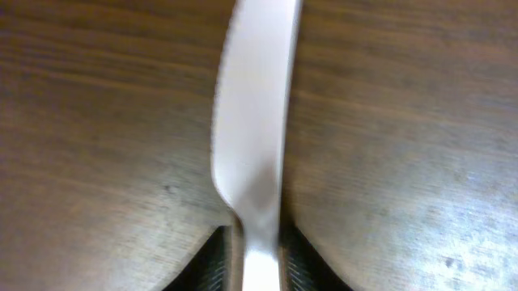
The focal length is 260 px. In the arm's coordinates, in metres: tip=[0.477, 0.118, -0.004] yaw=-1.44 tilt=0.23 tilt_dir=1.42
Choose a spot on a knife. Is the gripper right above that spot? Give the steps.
Knife: pixel (252, 121)
Spot straight below the gripper: (258, 236)
Error right in the image ≈ -0.002 m
Error up in the image ≈ 0.044 m
Image right, in the arm's axes = (cos(yaw), sin(yaw)) = (cos(-1.44), sin(-1.44)) = (0.130, -0.991)
Image up, in the arm's axes = (-sin(yaw), cos(yaw)) = (0.991, 0.130)
Move = error right × image right + error up × image up = -0.002 × (0.130, -0.991) + 0.044 × (0.991, 0.130) = (0.043, 0.008) m
Target = tip + move = (0.477, 0.118) + (0.043, 0.008) = (0.520, 0.126) m
Distance to move = √(0.043² + 0.008²) = 0.044 m
Lined up (within 0.02 m)? 0.044 ≥ 0.02, so no
